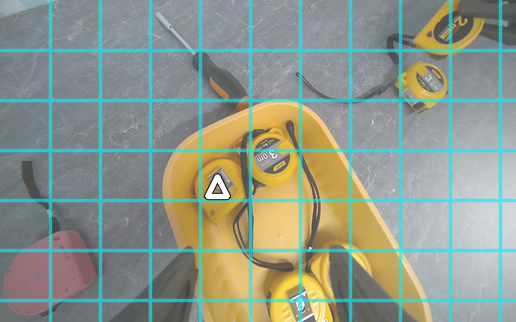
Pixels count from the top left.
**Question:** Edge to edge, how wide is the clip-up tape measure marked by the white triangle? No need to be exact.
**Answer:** 0.05 m

